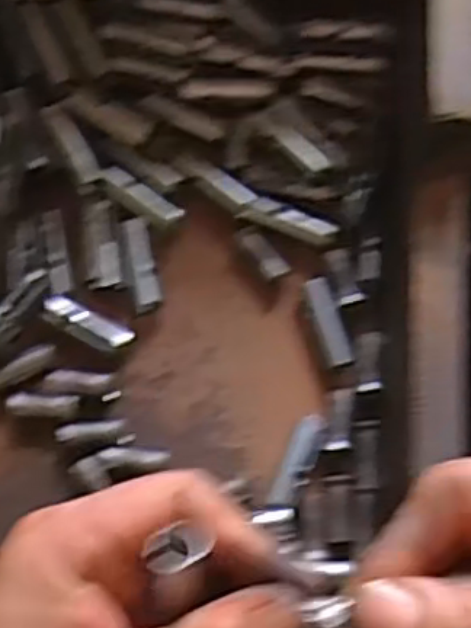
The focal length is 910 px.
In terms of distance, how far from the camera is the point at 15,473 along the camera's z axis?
1.142 feet

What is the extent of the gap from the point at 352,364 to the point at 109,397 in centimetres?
9.7

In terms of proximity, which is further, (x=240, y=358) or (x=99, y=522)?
(x=240, y=358)

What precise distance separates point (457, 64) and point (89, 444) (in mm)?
189

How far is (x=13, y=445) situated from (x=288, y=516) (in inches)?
4.39

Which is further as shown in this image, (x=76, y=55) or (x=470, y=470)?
(x=76, y=55)

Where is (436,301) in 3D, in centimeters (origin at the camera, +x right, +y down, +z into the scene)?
(7.0, -0.4, 32.0)

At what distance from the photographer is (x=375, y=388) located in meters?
0.356

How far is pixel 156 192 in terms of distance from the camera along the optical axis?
37.2cm

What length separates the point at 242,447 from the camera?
35.7 centimetres

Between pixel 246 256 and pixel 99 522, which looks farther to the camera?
pixel 246 256

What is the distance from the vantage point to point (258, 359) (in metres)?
0.368

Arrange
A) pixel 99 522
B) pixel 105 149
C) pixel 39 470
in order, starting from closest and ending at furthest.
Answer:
pixel 99 522 → pixel 39 470 → pixel 105 149

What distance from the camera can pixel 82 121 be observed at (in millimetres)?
380

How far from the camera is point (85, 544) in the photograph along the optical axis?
0.222m

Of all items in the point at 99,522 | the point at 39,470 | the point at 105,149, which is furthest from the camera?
the point at 105,149

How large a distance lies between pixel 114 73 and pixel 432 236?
146 millimetres

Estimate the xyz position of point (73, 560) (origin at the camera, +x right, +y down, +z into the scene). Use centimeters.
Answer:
(-4.1, 6.2, 22.1)

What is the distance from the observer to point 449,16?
0.326 m

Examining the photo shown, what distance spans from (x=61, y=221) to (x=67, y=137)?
34mm

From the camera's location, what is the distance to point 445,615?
201 millimetres

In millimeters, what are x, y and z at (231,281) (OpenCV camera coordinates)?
(-2, -13, 378)

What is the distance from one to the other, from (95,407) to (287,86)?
0.153 metres
